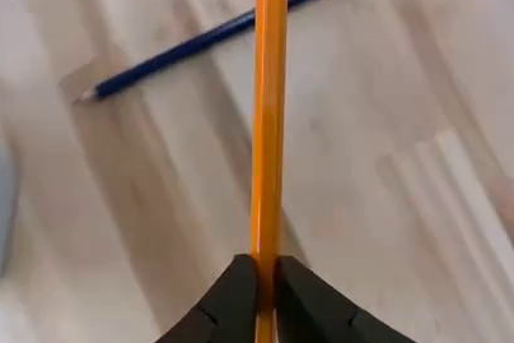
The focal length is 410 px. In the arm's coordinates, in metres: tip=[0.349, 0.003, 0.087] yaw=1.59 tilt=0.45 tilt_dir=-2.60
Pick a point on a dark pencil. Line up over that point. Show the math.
Dark pencil: pixel (199, 43)
Where the gripper would land: (302, 250)
Offset right in the picture ≈ -0.052 m
Offset up in the picture ≈ 0.108 m
Picture right, in the arm's axes = (cos(yaw), sin(yaw)) = (cos(1.59), sin(1.59)) = (-0.019, 1.000)
Picture up, in the arm's axes = (-sin(yaw), cos(yaw)) = (-1.000, -0.019)
Move = offset right · picture right + offset up · picture up = -0.052 · (-0.019, 1.000) + 0.108 · (-1.000, -0.019) = (-0.107, -0.054) m
Target = tip + move = (0.349, 0.003) + (-0.107, -0.054) = (0.242, -0.051) m
Length of the move = √((-0.107)² + (-0.054)²) = 0.120 m
Lined up to begin with (within 0.02 m)? 0.120 ≥ 0.02, so no
